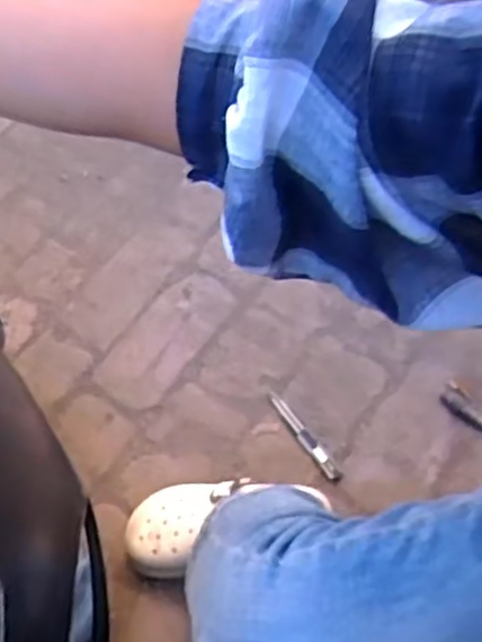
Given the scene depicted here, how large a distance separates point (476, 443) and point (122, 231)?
628mm

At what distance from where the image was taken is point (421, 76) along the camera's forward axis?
11.25 inches

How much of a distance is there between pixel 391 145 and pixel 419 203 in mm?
45

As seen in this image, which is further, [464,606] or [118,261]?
[118,261]

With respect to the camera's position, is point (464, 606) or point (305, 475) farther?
point (305, 475)

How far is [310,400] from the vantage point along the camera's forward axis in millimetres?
1005

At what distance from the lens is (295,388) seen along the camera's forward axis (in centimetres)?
101.4

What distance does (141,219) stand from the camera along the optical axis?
1.172 meters

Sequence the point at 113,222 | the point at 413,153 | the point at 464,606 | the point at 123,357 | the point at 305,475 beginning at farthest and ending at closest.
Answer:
the point at 113,222
the point at 123,357
the point at 305,475
the point at 464,606
the point at 413,153

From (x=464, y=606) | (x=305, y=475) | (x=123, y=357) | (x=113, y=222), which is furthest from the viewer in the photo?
(x=113, y=222)

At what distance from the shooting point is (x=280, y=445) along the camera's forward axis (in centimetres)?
98.6

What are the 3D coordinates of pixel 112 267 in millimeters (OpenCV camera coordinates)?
(-203, -87, 1168)

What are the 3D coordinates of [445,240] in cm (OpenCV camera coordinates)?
(9.8, -3.9, 34.5)

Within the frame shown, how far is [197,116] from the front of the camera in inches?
13.92

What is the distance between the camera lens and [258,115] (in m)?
0.303

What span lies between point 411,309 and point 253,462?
2.057 feet

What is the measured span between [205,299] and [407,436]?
1.161 ft

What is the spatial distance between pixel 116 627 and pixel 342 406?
0.387m

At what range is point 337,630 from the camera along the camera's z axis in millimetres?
456

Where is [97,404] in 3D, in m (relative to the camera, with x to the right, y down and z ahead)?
(-0.201, 0.116, 1.056)

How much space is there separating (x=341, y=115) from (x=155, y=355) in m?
0.810

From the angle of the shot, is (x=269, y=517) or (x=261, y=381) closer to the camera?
(x=269, y=517)

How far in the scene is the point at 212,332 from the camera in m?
1.087
